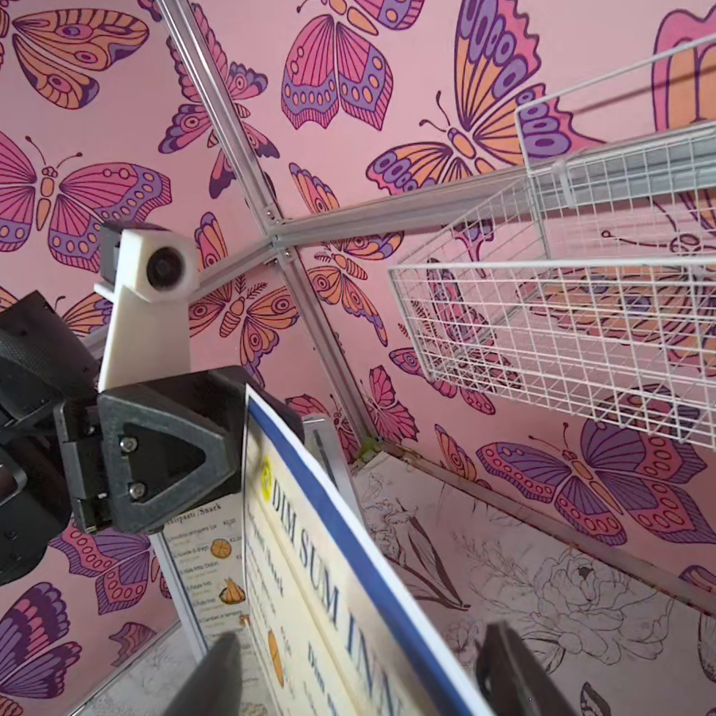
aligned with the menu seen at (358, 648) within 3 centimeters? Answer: yes
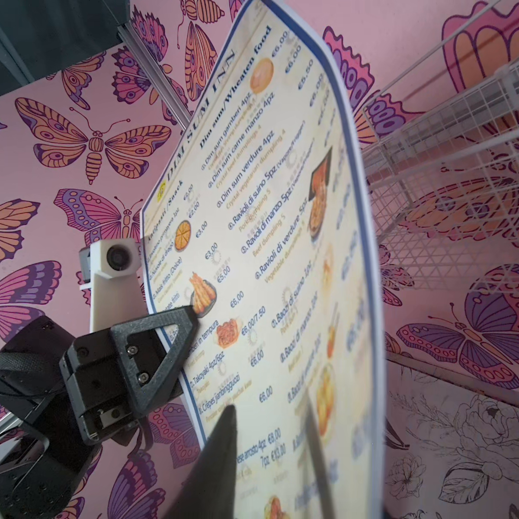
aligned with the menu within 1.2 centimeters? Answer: no
